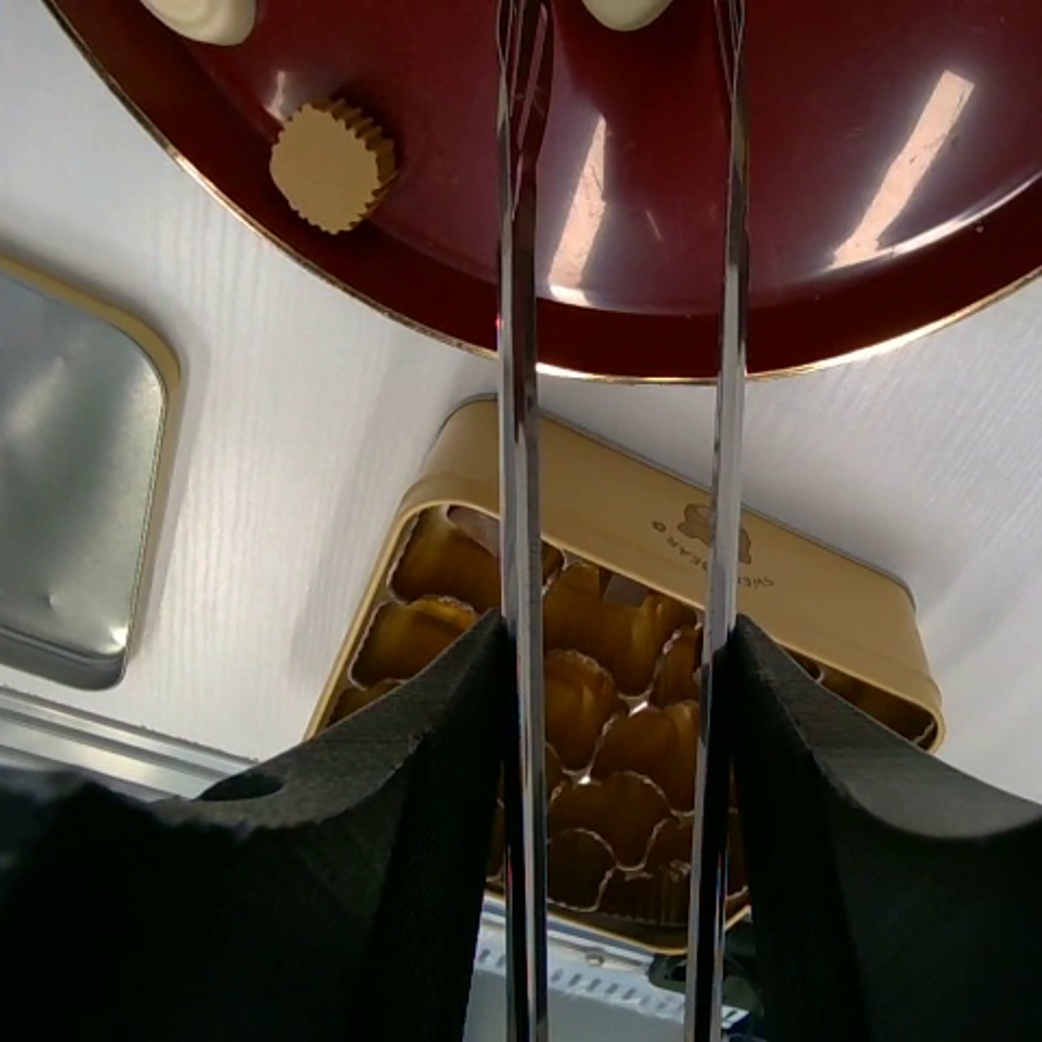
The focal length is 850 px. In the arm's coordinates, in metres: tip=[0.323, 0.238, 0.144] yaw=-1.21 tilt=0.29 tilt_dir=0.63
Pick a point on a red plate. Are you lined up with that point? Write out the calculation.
Red plate: pixel (925, 163)
Going straight down, the gripper lands at: (653, 378)
Offset right in the image ≈ 0.067 m
Offset up in the image ≈ 0.054 m
Image right, in the arm's axes = (cos(yaw), sin(yaw)) = (cos(-1.21), sin(-1.21)) = (0.353, -0.936)
Image up, in the arm's axes = (-sin(yaw), cos(yaw)) = (0.936, 0.353)
Move = offset right × image right + offset up × image up = 0.067 × (0.353, -0.936) + 0.054 × (0.936, 0.353) = (0.074, -0.044) m
Goal = tip + move = (0.323, 0.238) + (0.074, -0.044) = (0.397, 0.194) m
Length of the move = √(0.074² + (-0.044)²) = 0.086 m
Lined up (within 0.02 m)? 0.086 ≥ 0.02, so no
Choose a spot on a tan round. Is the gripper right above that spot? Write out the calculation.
Tan round: pixel (333, 163)
Going straight down, the gripper lands at: (653, 378)
Offset right in the image ≈ -0.080 m
Offset up in the image ≈ 0.054 m
Image right, in the arm's axes = (cos(yaw), sin(yaw)) = (cos(-1.21), sin(-1.21)) = (0.353, -0.936)
Image up, in the arm's axes = (-sin(yaw), cos(yaw)) = (0.936, 0.353)
Move = offset right × image right + offset up × image up = -0.080 × (0.353, -0.936) + 0.054 × (0.936, 0.353) = (0.022, 0.094) m
Goal = tip + move = (0.323, 0.238) + (0.022, 0.094) = (0.345, 0.332) m
Length of the move = √(0.022² + 0.094²) = 0.097 m
Lined up (within 0.02 m)? 0.097 ≥ 0.02, so no
